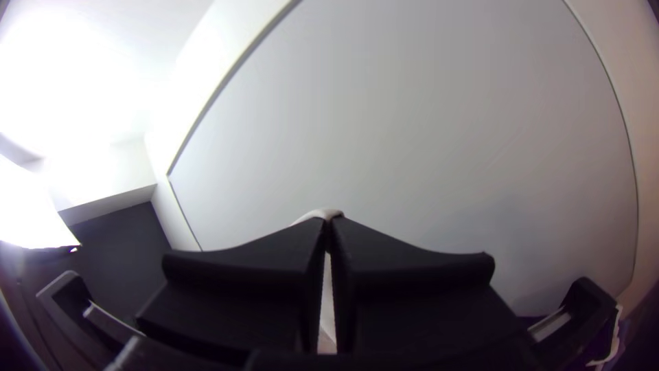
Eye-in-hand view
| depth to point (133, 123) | 1183 millimeters |
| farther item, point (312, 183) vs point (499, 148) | point (312, 183) |
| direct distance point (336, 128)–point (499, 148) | 427 millimeters |
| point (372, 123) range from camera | 586 millimeters |
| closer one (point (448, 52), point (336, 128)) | point (448, 52) |
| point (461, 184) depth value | 509 millimeters |
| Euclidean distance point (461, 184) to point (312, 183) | 411 millimeters |
